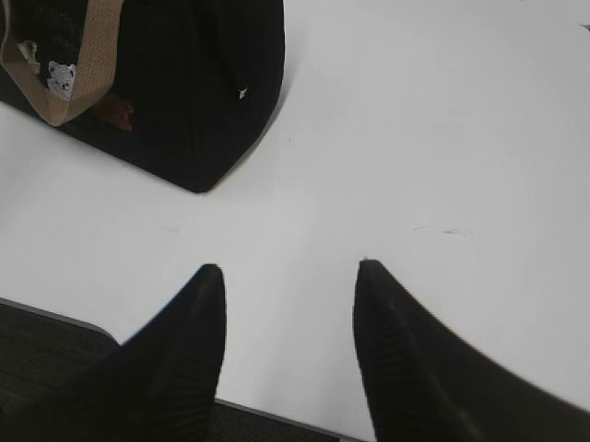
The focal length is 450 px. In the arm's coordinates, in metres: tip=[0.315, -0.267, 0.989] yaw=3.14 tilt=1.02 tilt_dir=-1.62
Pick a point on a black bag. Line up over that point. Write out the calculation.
Black bag: pixel (185, 83)
Going straight down, the gripper lands at: (263, 425)
Offset right in the picture: about -0.062 m
Offset up in the picture: about 0.205 m
Picture right, in the arm's axes = (cos(yaw), sin(yaw)) = (cos(3.14), sin(3.14)) = (-1.000, 0.002)
Picture up, in the arm's axes = (-sin(yaw), cos(yaw)) = (-0.002, -1.000)
Move = offset right * picture right + offset up * picture up = -0.062 * (-1.000, 0.002) + 0.205 * (-0.002, -1.000) = (0.062, -0.205) m
Target = tip + move = (0.315, -0.267) + (0.062, -0.205) = (0.377, -0.472) m
Distance to move = sqrt(0.062^2 + (-0.205)^2) = 0.214 m
Lined up before the move (within 0.02 m)? 0.214 >= 0.02, so no
